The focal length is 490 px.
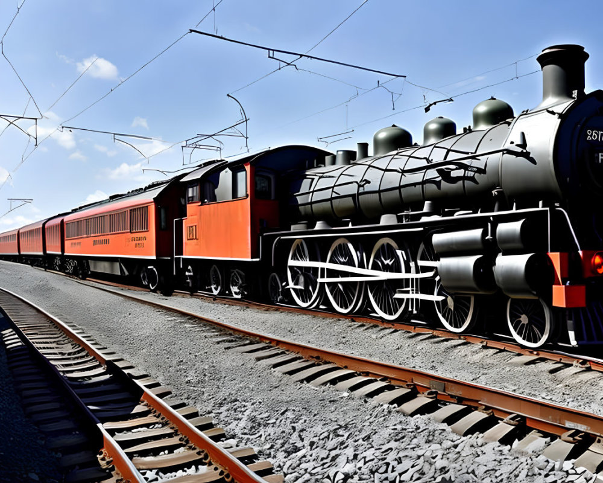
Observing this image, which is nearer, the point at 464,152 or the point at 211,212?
the point at 464,152

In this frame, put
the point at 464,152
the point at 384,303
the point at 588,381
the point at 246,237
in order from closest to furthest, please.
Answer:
the point at 588,381
the point at 464,152
the point at 384,303
the point at 246,237

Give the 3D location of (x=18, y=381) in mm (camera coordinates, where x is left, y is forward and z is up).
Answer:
(3140, 5414, -1558)

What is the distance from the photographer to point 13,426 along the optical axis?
13.5 ft

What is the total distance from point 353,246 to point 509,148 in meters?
3.22

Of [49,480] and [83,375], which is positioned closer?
[49,480]

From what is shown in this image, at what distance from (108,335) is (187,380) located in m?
3.22

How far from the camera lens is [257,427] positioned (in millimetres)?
3932

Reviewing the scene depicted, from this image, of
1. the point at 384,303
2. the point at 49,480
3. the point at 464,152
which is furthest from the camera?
the point at 384,303

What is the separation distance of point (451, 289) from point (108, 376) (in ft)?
14.4

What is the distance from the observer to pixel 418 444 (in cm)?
334

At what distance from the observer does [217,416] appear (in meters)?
4.21

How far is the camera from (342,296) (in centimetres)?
907

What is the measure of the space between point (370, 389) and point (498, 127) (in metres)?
4.32

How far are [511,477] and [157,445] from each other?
2.43 m

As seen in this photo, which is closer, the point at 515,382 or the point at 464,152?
the point at 515,382

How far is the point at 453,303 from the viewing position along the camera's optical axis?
6816 millimetres

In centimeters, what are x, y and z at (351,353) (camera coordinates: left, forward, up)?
(-62, 610, -140)

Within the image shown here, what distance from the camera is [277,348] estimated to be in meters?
6.35

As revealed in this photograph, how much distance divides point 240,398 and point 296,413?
2.31 feet

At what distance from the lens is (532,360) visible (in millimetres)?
5336

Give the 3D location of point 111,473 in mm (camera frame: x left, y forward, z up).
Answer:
(1307, 3346, -1588)

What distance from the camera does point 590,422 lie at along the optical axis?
331 centimetres
